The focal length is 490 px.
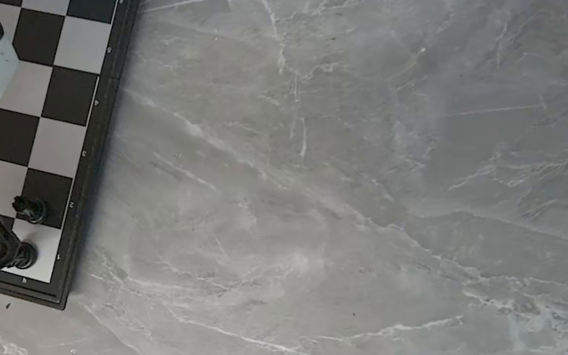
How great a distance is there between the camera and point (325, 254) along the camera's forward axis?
0.349 meters

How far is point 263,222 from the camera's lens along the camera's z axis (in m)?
0.350

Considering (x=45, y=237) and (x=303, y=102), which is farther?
(x=303, y=102)

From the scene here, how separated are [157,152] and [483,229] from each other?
23.1 centimetres

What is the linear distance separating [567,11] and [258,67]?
0.213m

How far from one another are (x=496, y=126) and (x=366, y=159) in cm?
8.8

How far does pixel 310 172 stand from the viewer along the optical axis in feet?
1.186

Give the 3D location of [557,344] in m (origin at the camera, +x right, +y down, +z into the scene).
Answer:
(0.174, 0.105, 0.349)

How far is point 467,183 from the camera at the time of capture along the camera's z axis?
36.9 centimetres

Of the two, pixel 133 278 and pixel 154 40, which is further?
pixel 154 40

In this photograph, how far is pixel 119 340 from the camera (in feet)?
1.056

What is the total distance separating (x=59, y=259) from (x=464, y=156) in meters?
0.288

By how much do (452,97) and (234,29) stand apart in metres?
0.160

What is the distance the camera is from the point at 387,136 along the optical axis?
372 mm

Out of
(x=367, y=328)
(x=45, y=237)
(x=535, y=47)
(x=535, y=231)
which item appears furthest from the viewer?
(x=535, y=47)

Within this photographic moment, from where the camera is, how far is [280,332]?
334mm

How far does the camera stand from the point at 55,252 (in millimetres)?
313

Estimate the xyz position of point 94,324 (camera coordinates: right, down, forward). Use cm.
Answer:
(-13.7, 9.9, 32.3)

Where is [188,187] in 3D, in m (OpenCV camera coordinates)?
(-0.071, 0.008, 0.352)

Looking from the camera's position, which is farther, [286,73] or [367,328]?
[286,73]

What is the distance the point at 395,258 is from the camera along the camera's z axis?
35.3 cm

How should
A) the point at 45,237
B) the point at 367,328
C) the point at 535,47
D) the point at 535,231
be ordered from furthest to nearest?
the point at 535,47 → the point at 535,231 → the point at 367,328 → the point at 45,237

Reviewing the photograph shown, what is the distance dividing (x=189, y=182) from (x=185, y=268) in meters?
0.059
